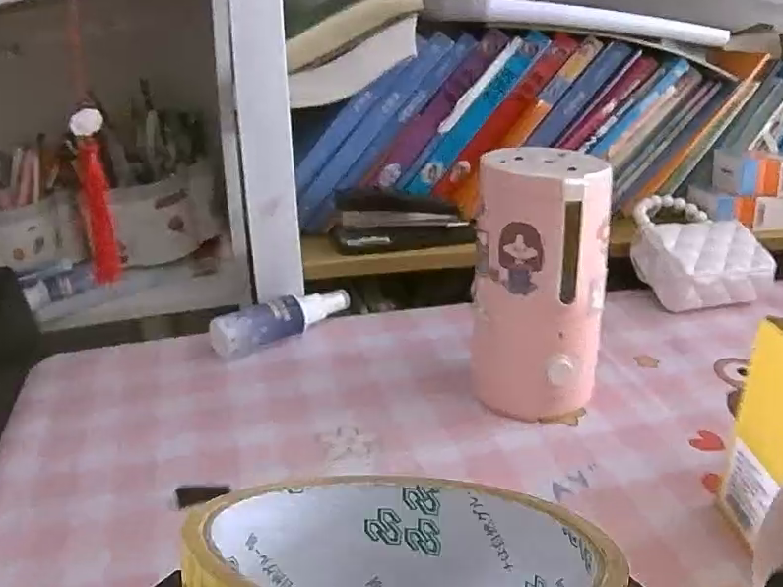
Which half of the photo would you search to find the white quilted purse, left or right?
A. right
B. left
Answer:
A.
Which side of the white quilted purse, right or left, should a spoon go if it must sit between the white quilted purse and the tall pink cylinder located at (x=540, y=282) in the picture?
A. left
B. right
Answer:
A.
A vertical partition drawn in the image halfway between the spray bottle located at (x=277, y=318) and the tall pink cylinder located at (x=540, y=282) splits the picture in two. Which part holds the tall pink cylinder located at (x=540, y=282): left or right?
A. right
B. left
Answer:
A.
